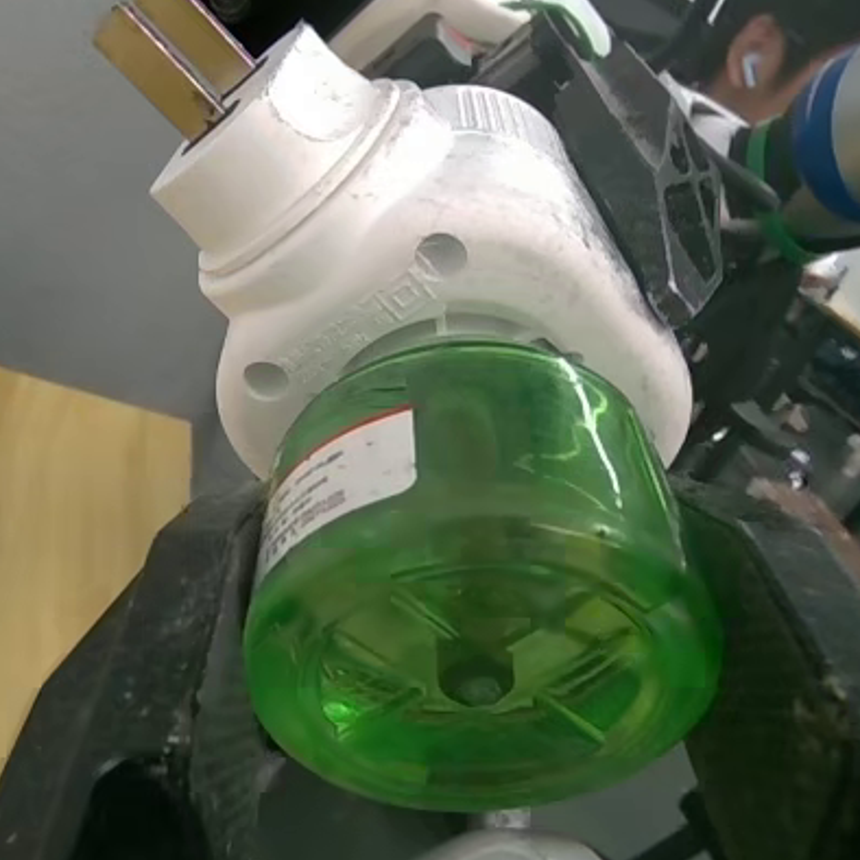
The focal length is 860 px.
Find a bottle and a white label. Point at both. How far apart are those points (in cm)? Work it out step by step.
Bottle: pixel (485, 634), depth ≈ 7.1 cm
White label: pixel (363, 466), depth ≈ 7.4 cm
Offset in the image plane ≈ 1.7 cm
Depth offset = 7.4 − 7.1 = 0.3 cm
Straight-line distance = √(offset in the image plane² + depth offset²) = √(1.7² + 0.3²) = 1.7 cm
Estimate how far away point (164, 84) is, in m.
0.105
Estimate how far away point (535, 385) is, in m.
0.079
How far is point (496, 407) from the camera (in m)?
0.077
